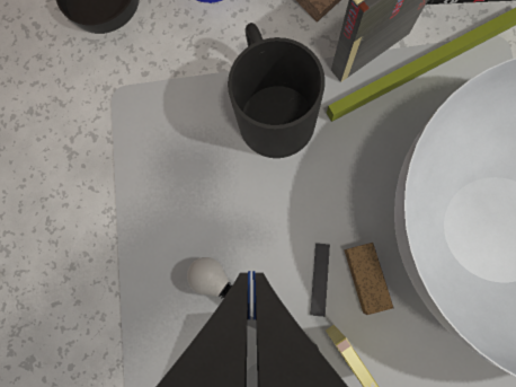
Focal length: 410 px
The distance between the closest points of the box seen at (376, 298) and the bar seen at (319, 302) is 1.3 centimetres.
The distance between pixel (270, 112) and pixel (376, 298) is 20.2 centimetres.
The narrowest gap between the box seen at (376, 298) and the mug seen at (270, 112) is 10.4 centimetres.
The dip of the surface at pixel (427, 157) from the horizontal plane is 51°.
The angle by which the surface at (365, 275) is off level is 0°.
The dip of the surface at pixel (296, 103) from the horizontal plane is 0°.
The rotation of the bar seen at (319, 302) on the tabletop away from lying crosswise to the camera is 85°.
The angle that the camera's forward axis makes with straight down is 11°.
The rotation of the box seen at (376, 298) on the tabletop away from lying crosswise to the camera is 75°.
